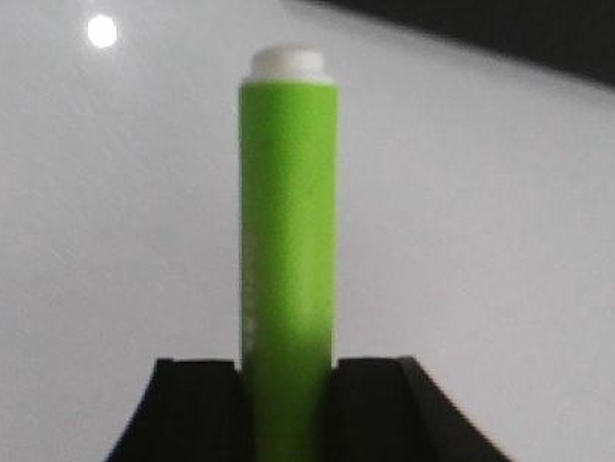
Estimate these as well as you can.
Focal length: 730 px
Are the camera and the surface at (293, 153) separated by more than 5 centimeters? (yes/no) Yes.
